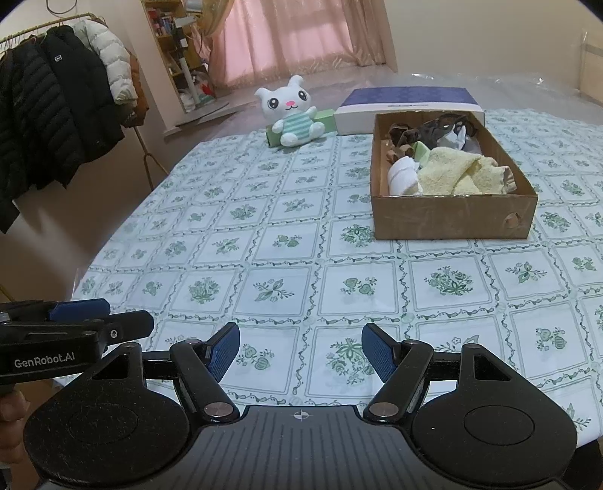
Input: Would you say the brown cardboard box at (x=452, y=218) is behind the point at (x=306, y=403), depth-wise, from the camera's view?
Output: yes
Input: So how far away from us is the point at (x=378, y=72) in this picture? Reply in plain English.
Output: Judging by eye, the point at (x=378, y=72) is 1346 mm from the camera.
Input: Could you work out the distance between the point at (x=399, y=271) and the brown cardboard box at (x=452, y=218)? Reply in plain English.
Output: The vector from the point at (x=399, y=271) to the brown cardboard box at (x=452, y=218) has a length of 92 mm.
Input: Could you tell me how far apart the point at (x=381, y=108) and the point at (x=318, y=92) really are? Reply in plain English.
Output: The vector from the point at (x=381, y=108) to the point at (x=318, y=92) has a length of 673 mm.
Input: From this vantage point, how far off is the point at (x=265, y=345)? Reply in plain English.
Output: The point at (x=265, y=345) has a depth from the camera of 282 mm.
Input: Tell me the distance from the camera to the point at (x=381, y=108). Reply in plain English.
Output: Judging by eye, the point at (x=381, y=108) is 563 mm from the camera.
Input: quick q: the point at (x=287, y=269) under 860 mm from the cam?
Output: yes
